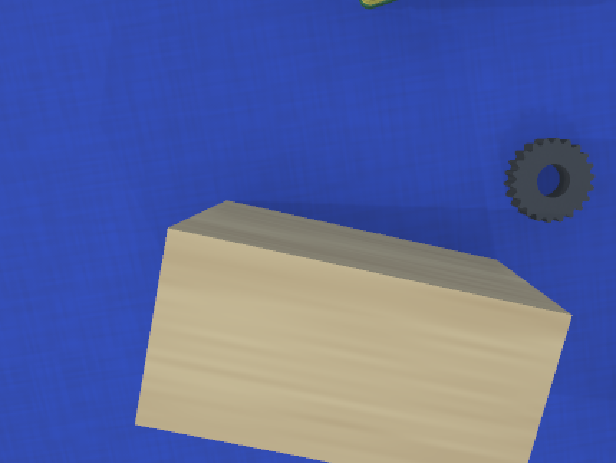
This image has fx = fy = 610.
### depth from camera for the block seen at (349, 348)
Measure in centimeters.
15.8 cm

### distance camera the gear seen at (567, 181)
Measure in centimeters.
21.7 cm

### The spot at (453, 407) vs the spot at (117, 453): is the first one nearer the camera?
Yes

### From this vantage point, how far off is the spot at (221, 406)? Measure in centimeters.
16.2 cm

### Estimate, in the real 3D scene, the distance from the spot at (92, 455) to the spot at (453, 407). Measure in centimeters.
16.3 cm

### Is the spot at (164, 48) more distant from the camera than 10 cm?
Yes

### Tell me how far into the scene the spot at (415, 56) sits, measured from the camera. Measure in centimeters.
22.3 cm

